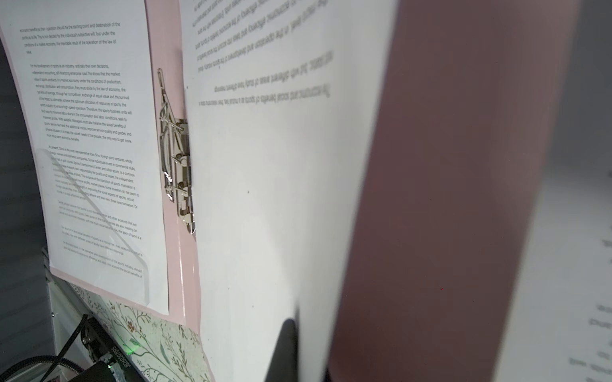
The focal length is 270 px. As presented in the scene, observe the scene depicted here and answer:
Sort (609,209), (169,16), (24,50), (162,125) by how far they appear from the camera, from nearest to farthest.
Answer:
(609,209)
(169,16)
(162,125)
(24,50)

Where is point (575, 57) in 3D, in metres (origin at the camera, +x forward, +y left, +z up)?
(0.101, -0.100, 0.047)

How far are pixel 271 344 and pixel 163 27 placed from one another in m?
0.231

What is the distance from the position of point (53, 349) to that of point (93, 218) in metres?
0.580

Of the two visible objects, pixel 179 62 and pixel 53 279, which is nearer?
pixel 179 62

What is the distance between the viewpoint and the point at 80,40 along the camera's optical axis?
0.781 feet

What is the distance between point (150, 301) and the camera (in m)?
0.296

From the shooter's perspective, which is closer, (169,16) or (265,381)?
(265,381)

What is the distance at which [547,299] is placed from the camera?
12.1 centimetres

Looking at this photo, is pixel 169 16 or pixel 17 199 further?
pixel 17 199

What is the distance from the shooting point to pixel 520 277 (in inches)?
4.92

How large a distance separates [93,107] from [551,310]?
362 millimetres

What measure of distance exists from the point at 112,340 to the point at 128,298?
17.0 centimetres

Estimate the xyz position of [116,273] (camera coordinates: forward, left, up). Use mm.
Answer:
(307, 218, -88)

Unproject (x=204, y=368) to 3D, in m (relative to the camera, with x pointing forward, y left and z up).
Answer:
(0.283, 0.106, -0.173)

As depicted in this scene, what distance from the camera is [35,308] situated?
56.1 cm

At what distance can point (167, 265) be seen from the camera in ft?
0.885

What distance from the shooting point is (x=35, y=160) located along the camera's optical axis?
0.310 m

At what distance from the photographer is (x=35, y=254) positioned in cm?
52.6

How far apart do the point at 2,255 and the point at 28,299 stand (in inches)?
4.58

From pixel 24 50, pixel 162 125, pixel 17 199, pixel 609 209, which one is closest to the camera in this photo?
pixel 609 209

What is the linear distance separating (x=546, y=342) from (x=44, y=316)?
845 mm

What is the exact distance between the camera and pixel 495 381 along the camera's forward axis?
0.459ft
